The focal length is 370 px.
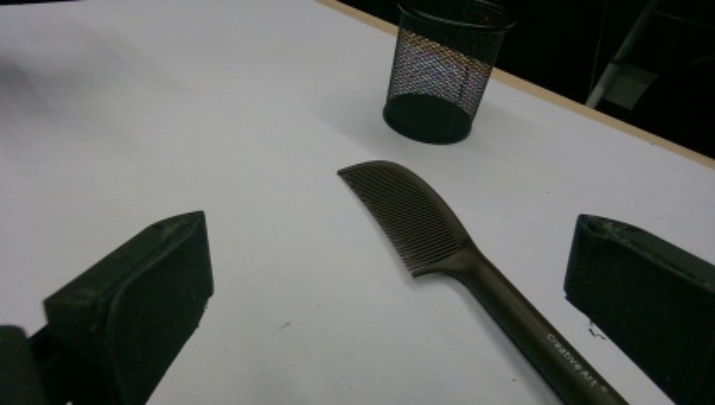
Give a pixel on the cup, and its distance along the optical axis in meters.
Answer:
(442, 71), 0.276 meters

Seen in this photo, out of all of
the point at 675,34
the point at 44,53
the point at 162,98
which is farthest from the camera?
the point at 675,34

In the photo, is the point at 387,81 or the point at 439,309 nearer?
the point at 439,309

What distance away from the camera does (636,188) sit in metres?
0.301

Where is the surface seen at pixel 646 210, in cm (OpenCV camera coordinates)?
(22.5, 0.6, 28.2)

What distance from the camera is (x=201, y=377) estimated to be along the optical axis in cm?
15.6

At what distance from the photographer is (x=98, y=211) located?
217 mm

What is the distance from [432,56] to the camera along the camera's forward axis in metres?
0.271

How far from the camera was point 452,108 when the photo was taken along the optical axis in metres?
0.297

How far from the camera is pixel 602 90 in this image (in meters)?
1.422

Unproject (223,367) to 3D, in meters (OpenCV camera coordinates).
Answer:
(-0.059, 0.072, 0.160)

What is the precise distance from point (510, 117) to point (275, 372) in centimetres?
32.5

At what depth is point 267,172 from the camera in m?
0.262

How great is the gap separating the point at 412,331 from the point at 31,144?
0.939 ft

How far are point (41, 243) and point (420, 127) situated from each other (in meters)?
0.265

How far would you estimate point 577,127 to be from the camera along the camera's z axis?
368mm

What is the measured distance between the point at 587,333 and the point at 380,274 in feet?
0.376

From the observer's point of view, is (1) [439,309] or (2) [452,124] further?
(2) [452,124]
